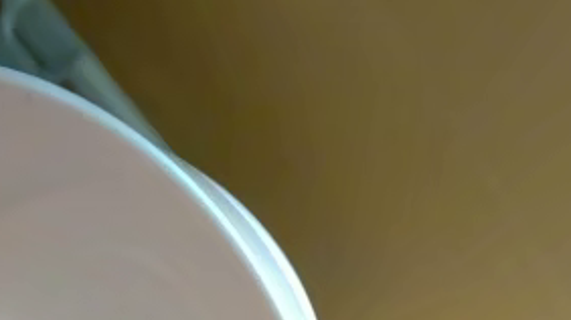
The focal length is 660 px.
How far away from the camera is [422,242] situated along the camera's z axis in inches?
15.06

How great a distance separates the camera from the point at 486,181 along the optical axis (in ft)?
1.14

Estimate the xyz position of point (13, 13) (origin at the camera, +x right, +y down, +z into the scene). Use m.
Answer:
(-0.114, -0.061, 0.285)

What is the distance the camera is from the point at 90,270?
14.3 centimetres

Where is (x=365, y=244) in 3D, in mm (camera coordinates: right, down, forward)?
(49, 51, 391)

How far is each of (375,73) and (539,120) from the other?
0.08 m

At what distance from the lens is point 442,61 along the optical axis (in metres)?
0.31

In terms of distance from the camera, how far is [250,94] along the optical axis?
1.155 ft

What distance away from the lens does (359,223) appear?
1.257ft

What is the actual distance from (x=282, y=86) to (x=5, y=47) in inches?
5.12

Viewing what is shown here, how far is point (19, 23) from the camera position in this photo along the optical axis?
28.7 centimetres

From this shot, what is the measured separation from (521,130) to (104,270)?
244 mm

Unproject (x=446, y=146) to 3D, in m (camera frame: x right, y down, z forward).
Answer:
(0.084, -0.007, 0.340)

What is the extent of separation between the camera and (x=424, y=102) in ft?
1.07

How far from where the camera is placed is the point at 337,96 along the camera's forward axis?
33.7cm

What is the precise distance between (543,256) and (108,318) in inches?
11.62

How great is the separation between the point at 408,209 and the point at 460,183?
0.04 m
